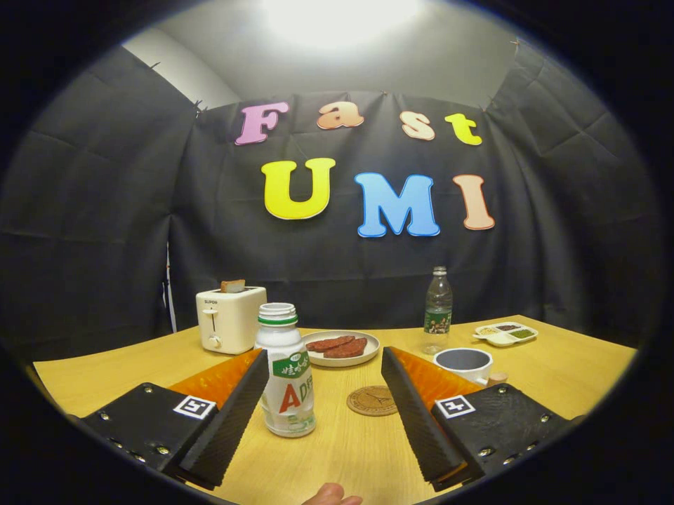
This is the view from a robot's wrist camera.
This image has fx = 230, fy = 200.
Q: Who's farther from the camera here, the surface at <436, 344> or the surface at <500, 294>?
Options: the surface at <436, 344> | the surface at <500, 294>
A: the surface at <500, 294>
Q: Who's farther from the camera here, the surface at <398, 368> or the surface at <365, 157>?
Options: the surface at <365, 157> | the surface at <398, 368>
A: the surface at <365, 157>
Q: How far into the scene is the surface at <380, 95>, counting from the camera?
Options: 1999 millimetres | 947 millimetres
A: 947 millimetres
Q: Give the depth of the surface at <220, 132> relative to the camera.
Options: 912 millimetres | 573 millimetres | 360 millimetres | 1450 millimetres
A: 912 millimetres
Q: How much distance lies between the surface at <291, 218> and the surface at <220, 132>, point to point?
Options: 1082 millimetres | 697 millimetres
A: 697 millimetres
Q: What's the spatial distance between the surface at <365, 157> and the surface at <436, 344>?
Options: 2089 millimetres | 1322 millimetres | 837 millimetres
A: 837 millimetres
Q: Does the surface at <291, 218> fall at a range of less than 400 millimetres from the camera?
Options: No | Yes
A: No
